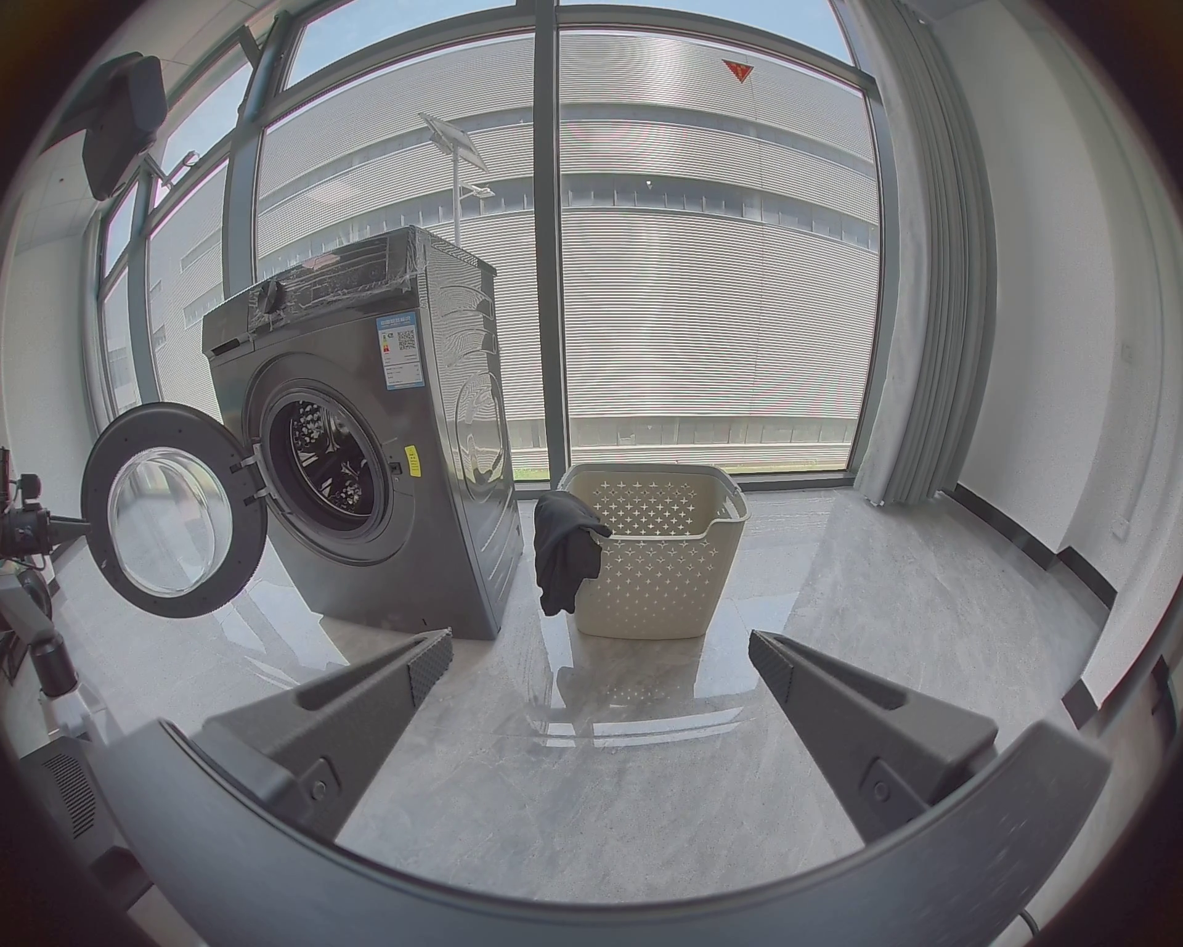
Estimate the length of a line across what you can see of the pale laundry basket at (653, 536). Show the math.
True size ≈ 41.4 cm
Edges: (653, 463), (653, 639)
Apparent size = 639 − 463 = 176 px
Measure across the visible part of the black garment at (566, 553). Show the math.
True size ≈ 11.6 cm
Edges: (535, 553), (601, 553)
Apparent size = 601 − 535 = 66 px
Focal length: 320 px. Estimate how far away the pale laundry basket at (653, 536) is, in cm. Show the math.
Depth = focal length × true size / apparent size = 320 × 41.4 / 176 = 75.3 cm
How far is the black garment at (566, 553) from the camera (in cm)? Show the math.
Depth = focal length × true size / apparent size = 320 × 11.6 / 66 = 56.2 cm
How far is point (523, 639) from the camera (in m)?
0.707
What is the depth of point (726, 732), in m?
0.478
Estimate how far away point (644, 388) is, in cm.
121.1
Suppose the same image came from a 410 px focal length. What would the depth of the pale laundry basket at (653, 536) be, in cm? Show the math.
Depth = focal length × true size / apparent size = 410 × 41.4 / 176 = 96.4 cm
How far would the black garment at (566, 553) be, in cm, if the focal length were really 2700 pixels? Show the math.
Depth = focal length × true size / apparent size = 2700 × 11.6 / 66 = 474.5 cm
